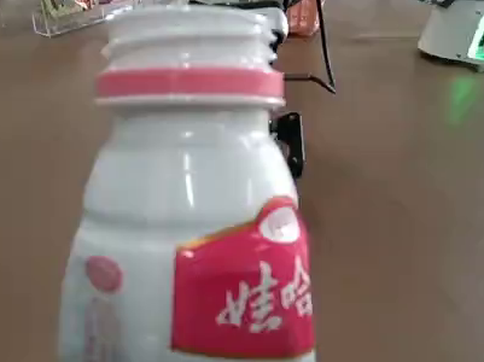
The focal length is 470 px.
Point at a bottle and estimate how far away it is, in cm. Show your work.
Location: (188, 355)
Opposite edges: (73, 246), (307, 246)
Size in pixels = 307 - 73 = 234 px
Physical size ≈ 4.7 cm
Distance = focal length * physical size / size in pixels = 470 * 4.7 / 234 = 9.4 cm
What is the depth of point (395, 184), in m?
0.524
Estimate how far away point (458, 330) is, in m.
0.354
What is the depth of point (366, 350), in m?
0.338
